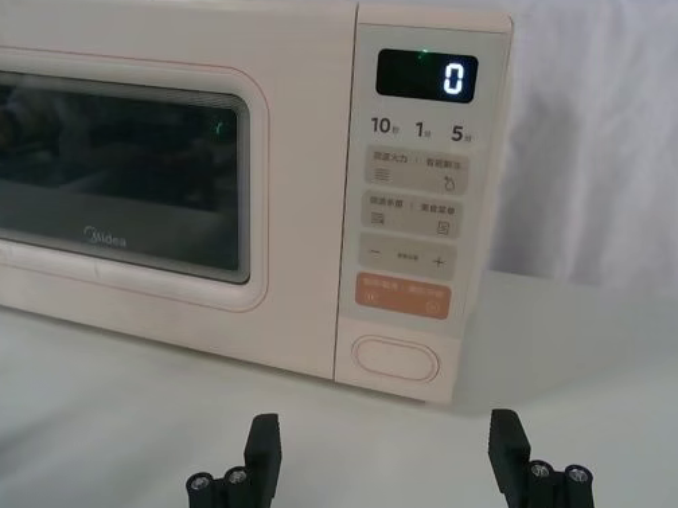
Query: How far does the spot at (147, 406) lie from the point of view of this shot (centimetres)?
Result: Looks like 35.6 cm.
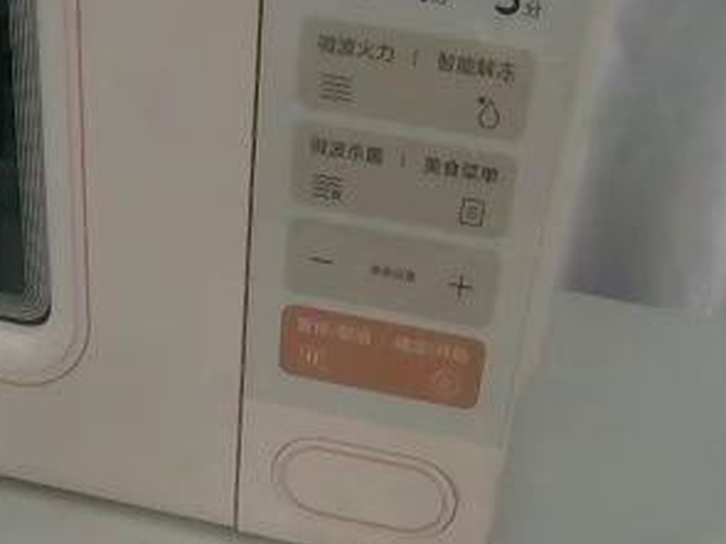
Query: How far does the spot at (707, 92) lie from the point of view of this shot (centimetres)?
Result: Looks like 56.9 cm.
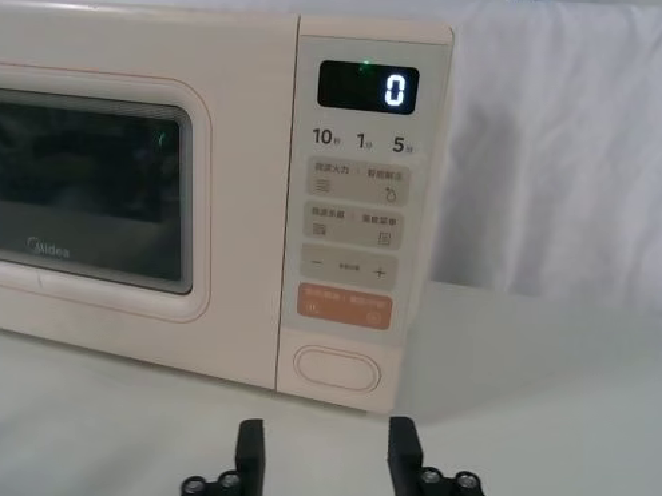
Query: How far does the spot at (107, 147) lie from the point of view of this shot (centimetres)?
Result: Looks like 33.0 cm.
